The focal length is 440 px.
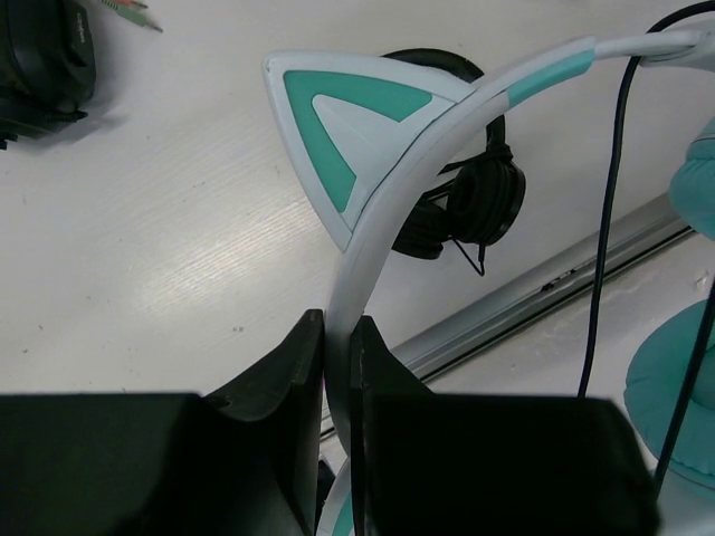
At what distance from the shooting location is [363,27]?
36.0 centimetres

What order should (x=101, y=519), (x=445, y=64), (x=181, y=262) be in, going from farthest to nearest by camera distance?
1. (x=181, y=262)
2. (x=445, y=64)
3. (x=101, y=519)

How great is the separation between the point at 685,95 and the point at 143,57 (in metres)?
0.459

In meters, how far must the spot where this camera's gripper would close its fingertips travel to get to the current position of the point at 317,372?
0.057

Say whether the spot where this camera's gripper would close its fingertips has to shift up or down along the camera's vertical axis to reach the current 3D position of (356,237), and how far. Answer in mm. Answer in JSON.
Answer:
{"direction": "up", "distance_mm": 26}

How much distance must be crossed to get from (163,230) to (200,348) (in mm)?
108

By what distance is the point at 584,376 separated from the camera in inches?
15.23

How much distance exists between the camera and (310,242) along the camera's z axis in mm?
379

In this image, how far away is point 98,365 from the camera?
15.19 inches

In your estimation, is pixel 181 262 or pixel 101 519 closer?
pixel 101 519

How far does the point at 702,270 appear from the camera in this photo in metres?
0.382

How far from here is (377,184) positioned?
4.37 inches

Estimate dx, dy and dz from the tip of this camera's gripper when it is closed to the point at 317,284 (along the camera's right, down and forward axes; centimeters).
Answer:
(-2.8, -0.6, 23.3)

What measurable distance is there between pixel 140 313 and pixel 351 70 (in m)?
0.348

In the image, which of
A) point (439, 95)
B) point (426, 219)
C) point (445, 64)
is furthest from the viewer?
point (445, 64)

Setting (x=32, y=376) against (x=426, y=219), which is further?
(x=32, y=376)

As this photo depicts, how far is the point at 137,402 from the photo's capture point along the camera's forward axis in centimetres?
3.5

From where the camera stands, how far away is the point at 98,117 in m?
0.363

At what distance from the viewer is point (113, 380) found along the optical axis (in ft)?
1.272

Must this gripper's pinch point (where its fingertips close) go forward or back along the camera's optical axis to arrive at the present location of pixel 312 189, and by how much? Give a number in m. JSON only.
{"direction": "back", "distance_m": 0.039}

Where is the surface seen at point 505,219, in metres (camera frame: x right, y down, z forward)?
(0.107, -0.038, 0.317)

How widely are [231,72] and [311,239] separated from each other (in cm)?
15.3

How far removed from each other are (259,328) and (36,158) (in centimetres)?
23.6

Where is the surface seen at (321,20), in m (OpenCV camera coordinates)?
(-0.030, -0.207, 0.359)

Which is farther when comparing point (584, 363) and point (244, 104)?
point (584, 363)

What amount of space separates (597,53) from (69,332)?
0.429m

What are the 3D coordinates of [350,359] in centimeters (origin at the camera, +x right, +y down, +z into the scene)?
(-0.2, 2.1, 10.7)
